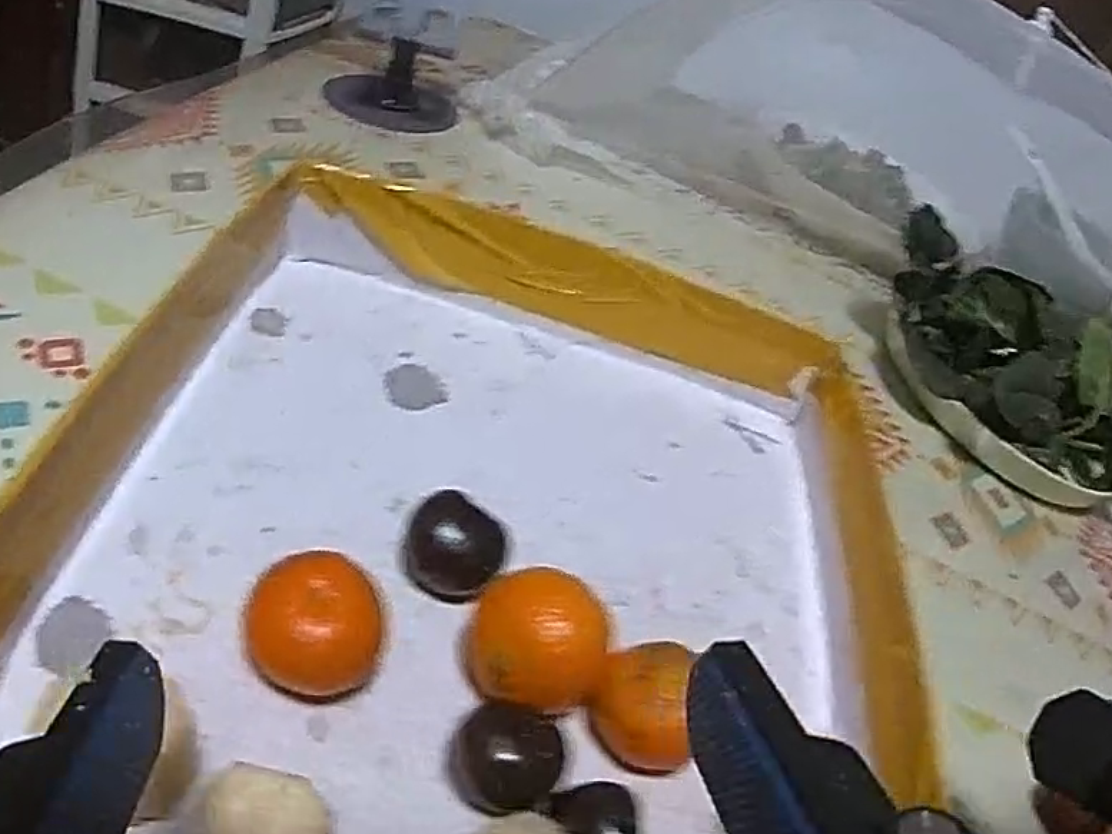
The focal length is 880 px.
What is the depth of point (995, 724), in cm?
25.2
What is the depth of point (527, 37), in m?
0.675
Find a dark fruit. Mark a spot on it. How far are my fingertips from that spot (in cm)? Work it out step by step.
Where the fingertips would meet: pixel (425, 649), depth: about 13.1 cm
Dark fruit: pixel (454, 545), depth: about 23.2 cm
Forward = object depth - fingertip depth = 23.2 - 13.1 = 10.1 cm
Right of the fingertips: about 0.7 cm
Down from the fingertips: about -0.1 cm
Distance = sqrt(forward^2 + right^2 + down^2) = sqrt(10.1^2 + 0.7^2 + (-0.1)^2) = 10.1 cm
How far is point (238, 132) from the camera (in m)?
0.433
